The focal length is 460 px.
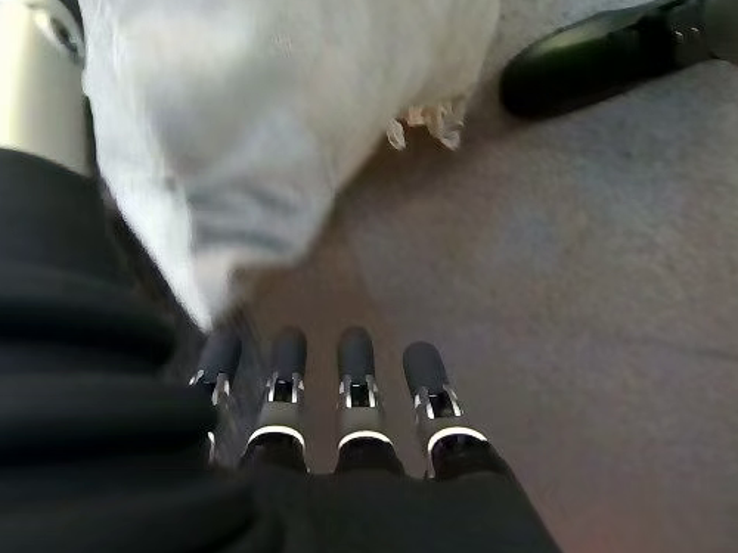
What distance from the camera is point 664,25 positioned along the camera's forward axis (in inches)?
14.67

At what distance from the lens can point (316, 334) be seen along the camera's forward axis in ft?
2.16

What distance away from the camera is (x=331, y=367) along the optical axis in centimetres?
68.3

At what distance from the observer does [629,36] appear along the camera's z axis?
386 mm

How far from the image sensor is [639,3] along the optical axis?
1.330 ft

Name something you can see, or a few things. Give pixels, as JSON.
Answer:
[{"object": "cushion", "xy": [297, 80]}]

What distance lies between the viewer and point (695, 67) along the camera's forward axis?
1.378ft
